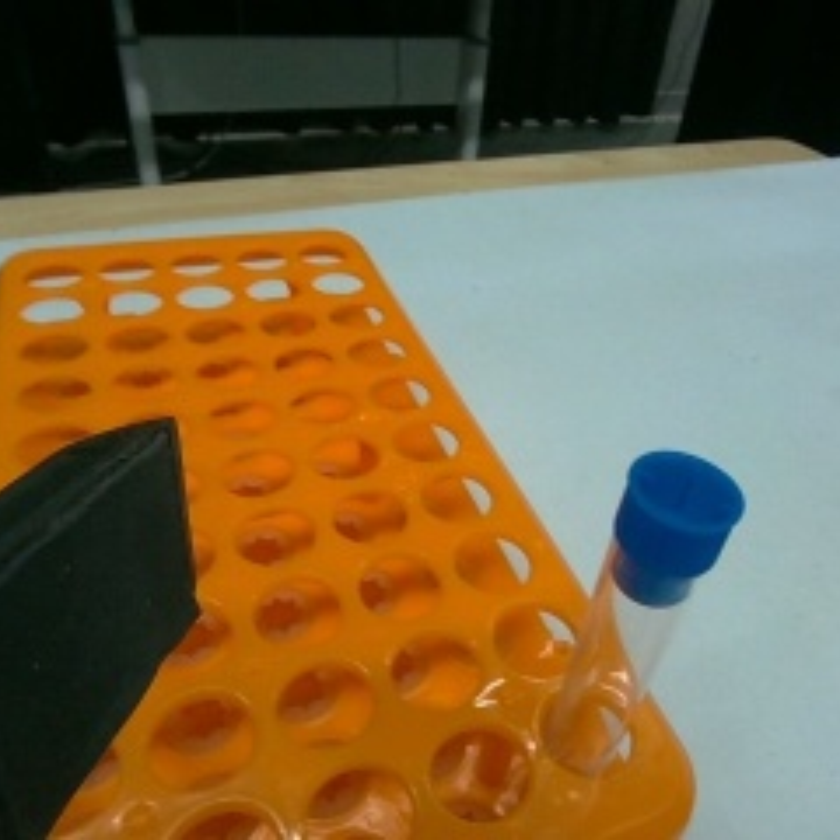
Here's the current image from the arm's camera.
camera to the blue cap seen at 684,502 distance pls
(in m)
Around 0.106 metres

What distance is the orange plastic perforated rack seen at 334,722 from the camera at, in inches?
Around 5.7 inches

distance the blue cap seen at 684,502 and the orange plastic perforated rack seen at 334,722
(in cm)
Around 8.3 centimetres

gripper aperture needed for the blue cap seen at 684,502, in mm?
Around 15 millimetres

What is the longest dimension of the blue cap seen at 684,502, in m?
Around 0.022 metres

